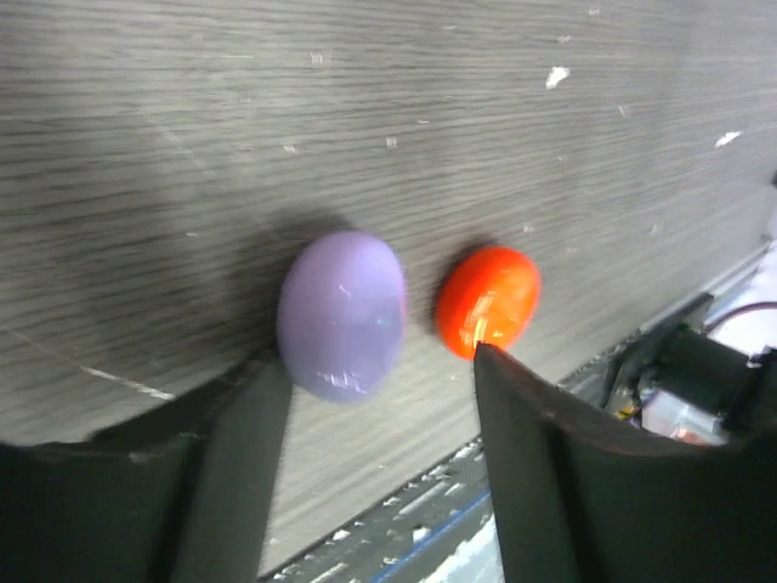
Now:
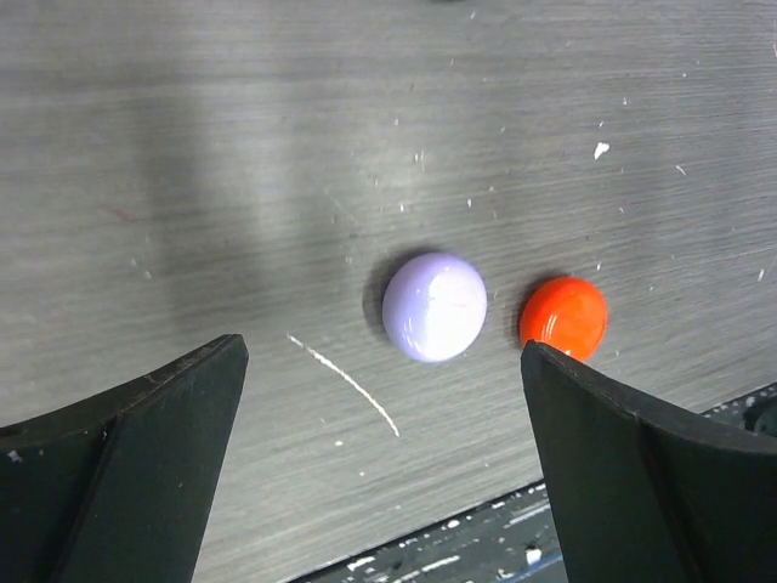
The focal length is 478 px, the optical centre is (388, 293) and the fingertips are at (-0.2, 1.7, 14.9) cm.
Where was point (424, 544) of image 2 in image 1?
[304, 566]
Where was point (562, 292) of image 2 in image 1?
[494, 267]
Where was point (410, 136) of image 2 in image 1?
[305, 22]
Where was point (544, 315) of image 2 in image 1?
[471, 296]
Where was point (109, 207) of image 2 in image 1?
out of view
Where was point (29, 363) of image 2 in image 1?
out of view
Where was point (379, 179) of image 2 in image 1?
[250, 94]
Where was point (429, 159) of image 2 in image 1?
[335, 66]
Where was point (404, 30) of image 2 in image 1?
out of view
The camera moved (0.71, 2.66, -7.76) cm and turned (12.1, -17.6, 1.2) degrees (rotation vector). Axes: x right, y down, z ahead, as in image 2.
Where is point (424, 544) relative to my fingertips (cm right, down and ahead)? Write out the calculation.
Same point in image 1: (304, 566)
Lens distortion: small
Corrected for the turn = (304, 566) rotated by (-12.1, 17.6, -1.2) degrees = (459, 719)
Disparity in y = 719 - 544 = 175 px
Pixels from centre = 719 - 293 = 426 px
Depth = (focal length × move down - pixels from centre × move ahead) / disparity = (478 × 2.66 - 426 × (-7.76)) / 175 = (1271.48 - (-3305.76)) / 175 = 4577.24 / 175 = 26.2 cm
Right of the camera = (x - centre x) × depth / focal length = (424 - 388) × 26.2 / 478 = 2.0 cm
Down from the camera = (y - centre y) × depth / focal length = (544 - 293) × 26.2 / 478 = 13.8 cm
From the fingertips = (right, down, depth) - fingertips = (2.0, 13.8, 26.2) - (-0.2, 1.7, 14.9) = (2.2, 12.1, 11.3) cm
Between the fingers? no
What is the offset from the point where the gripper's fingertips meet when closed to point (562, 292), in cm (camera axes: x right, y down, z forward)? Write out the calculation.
Same point in image 1: (494, 267)
Lens distortion: small
Corrected for the turn = (494, 267) rotated by (-12.1, 17.6, -1.2) degrees = (668, 368)
Disparity in x = 668 - 562 = 106 px
Pixels from centre = 668 - 388 = 280 px
Depth = (focal length × move right - pixels from centre × move ahead) / disparity = (478 × 0.71 - 280 × (-7.76)) / 106 = (339.38 - (-2172.8)) / 106 = 2512.18 / 106 = 23.7 cm
Right of the camera = (x - centre x) × depth / focal length = (562 - 388) × 23.7 / 478 = 8.6 cm
Down from the camera = (y - centre y) × depth / focal length = (292 - 293) × 23.7 / 478 = 0.0 cm
From the fingertips = (right, down, depth) - fingertips = (8.6, 0.0, 23.7) - (-0.2, 1.7, 14.9) = (8.8, -1.7, 8.8) cm
Between the fingers? no
